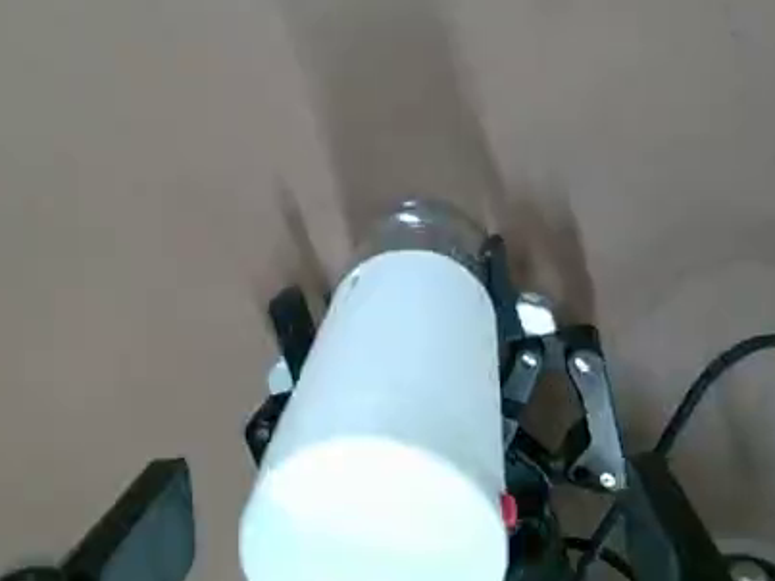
What's the lateral misalignment of the white cylindrical lid @ (374, 543) relative to the jaws? (Unit: mm) Reply in plain English. -> Should be 9 mm to the left.
How far up or down in the gripper frame must the TCP shift to be aligned with the white cylindrical lid @ (374, 543)? (Unit: mm) Reply in plain English. -> 17 mm down.
In this picture, how far from the camera is the white cylindrical lid @ (374, 543)? (Unit: mm) Reply in plain English. -> Depth: 156 mm.
